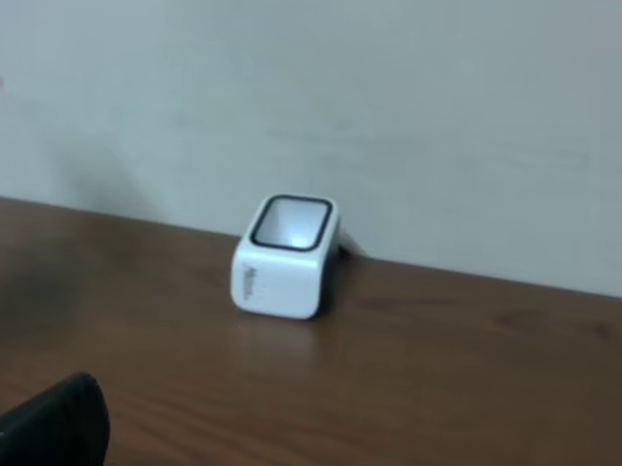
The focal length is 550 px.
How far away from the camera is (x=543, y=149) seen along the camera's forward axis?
0.551 m

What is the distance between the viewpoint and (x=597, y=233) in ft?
1.857

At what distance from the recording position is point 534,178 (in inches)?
22.26

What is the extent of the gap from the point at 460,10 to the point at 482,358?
0.340 meters

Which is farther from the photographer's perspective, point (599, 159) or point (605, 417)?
point (599, 159)

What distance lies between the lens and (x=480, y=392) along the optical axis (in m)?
0.440

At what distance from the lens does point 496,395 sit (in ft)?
1.436

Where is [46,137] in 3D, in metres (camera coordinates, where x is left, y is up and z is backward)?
(0.349, 0.128, -0.761)

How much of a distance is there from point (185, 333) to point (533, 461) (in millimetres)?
313

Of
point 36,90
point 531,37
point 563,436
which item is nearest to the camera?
point 563,436

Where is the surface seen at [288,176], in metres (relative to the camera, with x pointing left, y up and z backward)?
(0.025, 0.068, -0.661)

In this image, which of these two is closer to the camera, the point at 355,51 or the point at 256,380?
the point at 256,380

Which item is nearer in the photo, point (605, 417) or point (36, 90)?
point (605, 417)

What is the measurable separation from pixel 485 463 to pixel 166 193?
51.5 centimetres

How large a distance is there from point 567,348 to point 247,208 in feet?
1.314

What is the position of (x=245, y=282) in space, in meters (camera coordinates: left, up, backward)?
(0.060, -0.047, -0.533)

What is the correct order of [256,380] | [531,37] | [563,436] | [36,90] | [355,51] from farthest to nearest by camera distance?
1. [36,90]
2. [355,51]
3. [531,37]
4. [256,380]
5. [563,436]

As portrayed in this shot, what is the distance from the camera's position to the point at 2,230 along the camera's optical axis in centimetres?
72.3

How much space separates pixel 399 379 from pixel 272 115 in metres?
0.337

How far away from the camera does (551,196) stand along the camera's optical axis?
566 mm

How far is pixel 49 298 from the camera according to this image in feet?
1.890

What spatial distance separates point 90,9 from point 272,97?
9.75 inches

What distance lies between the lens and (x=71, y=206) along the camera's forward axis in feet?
2.599
